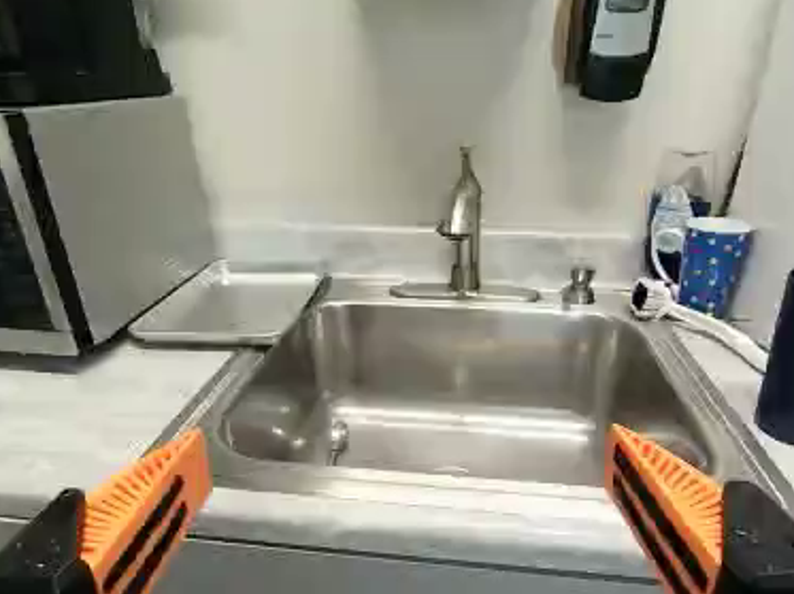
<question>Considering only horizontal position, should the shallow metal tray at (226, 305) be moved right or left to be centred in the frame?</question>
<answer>Right.</answer>
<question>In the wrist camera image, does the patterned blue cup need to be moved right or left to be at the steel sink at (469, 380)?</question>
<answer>Left.</answer>
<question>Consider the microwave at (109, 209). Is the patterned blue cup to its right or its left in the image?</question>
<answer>Right.</answer>
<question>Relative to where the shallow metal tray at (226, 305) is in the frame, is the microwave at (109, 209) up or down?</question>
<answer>Up.</answer>
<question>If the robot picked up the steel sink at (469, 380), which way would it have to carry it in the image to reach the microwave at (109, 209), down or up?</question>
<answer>Up.</answer>
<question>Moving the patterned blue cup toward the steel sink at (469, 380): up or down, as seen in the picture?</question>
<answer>Down.</answer>
